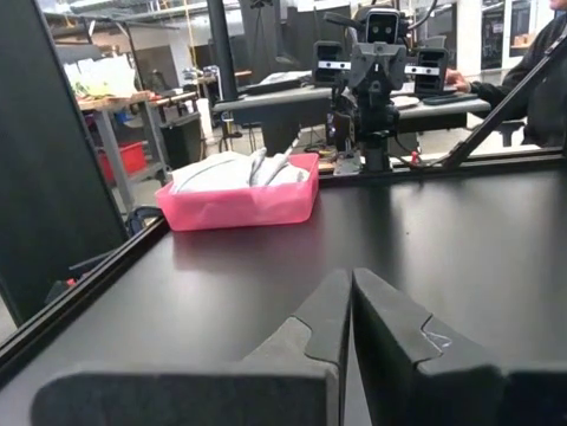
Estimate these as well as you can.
Looking through the camera, point <226, 99> is about 120.5 centimeters away.
From where the picture was taken, point <66, 323> is about 44.5 centimeters away.
The estimated distance from point <109, 385> to point <203, 334> is 37.2 centimeters.
Between point <203, 334> and point <109, 385>, the nearer to the camera turns out to be point <109, 385>.
The camera is separated from point <54, 277> by 164.9 centimeters.
The segment joining point <117, 135> and point <226, 99> has a length of 245.8 centimeters.
The real-world distance between point <54, 277> and point <66, 323> is approximately 139.8 centimeters.
The picture puts point <418, 165> at a depth of 71.2 centimeters.
